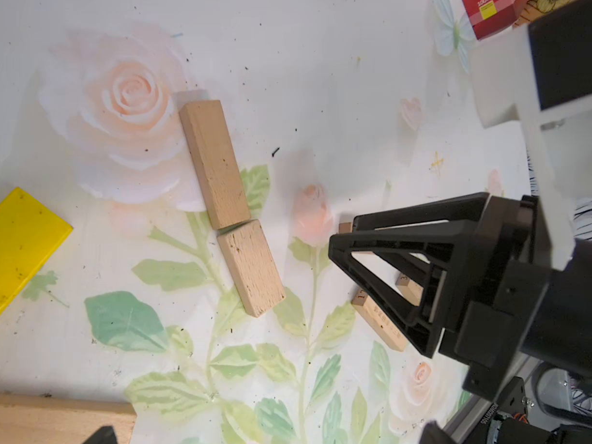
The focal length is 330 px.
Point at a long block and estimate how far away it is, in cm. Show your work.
Location: (200, 114)
Endpoints: (195, 168), (234, 157)
Apparent span = √((234 - 195)² + (168 - 157)²) = 41 px
Real span ≈ 2.7 cm
Distance = focal length · real span / apparent span = 330 · 2.7 / 41 = 21.7 cm
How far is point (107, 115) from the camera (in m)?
0.189
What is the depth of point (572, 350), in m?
0.150
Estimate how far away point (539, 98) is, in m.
0.131
